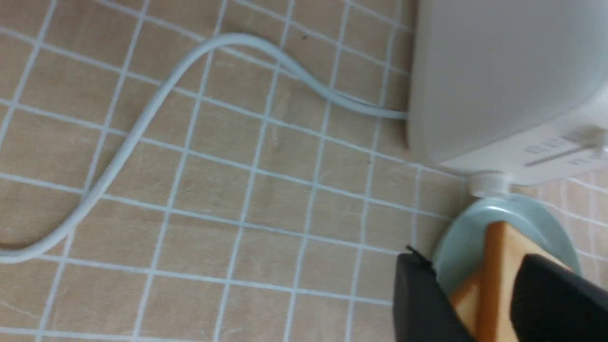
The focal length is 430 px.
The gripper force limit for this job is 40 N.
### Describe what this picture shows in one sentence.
Dark gripper fingers are over a round, pale dish holding what look like slices of bread, beside a white appliance with a cord on a beige tiled surface.

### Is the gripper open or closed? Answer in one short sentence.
The gripper is open, with a gap between its fingers.

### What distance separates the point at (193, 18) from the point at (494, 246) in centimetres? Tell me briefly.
Around 28.4 centimetres, point to point.

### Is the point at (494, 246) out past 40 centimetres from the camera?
Nope.

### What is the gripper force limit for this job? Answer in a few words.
40 N

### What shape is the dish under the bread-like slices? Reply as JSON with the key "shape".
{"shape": "round"}

